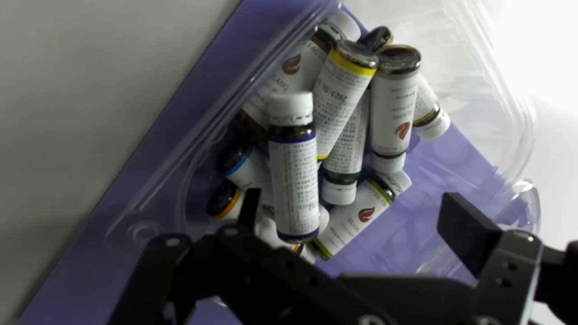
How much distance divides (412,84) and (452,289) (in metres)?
0.10

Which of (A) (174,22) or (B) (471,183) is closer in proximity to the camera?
(A) (174,22)

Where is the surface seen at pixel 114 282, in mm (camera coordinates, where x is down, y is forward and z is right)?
(73, 203, -107)

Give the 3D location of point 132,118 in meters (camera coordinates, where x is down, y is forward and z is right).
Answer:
(-0.024, 0.173, -0.083)

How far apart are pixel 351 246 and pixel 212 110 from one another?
0.446ft

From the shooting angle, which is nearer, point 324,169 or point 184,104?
point 184,104

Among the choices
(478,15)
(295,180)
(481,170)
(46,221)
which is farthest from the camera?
(481,170)

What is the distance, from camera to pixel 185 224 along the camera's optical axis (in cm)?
20.3

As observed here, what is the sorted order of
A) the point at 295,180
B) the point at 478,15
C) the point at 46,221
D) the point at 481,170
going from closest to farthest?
the point at 295,180 < the point at 46,221 < the point at 478,15 < the point at 481,170

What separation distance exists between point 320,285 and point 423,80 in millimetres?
149

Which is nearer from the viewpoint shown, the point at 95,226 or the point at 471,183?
the point at 95,226

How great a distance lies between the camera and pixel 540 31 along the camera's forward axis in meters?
0.23

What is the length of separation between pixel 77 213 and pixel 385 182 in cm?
18.1

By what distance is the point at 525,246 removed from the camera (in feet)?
0.36

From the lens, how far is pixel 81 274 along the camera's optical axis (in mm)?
195

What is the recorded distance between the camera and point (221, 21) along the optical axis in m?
0.17

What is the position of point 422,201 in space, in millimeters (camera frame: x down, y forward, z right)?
(27, 246, 98)

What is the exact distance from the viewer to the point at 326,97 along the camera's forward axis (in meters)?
0.16

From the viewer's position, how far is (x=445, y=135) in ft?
0.76

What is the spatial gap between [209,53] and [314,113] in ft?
0.21

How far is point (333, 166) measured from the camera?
0.19 metres

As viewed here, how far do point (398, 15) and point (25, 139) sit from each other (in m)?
0.21

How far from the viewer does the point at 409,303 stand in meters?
0.09
